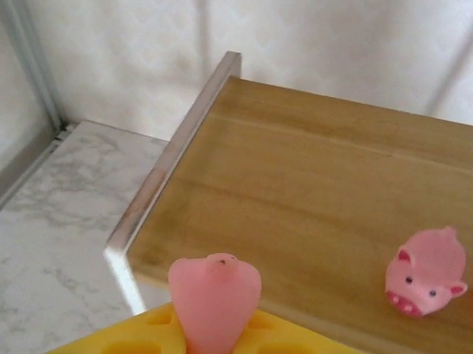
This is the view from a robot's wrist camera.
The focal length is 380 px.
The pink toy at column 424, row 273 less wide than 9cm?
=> yes
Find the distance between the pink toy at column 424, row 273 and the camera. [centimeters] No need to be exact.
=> roughly 18cm
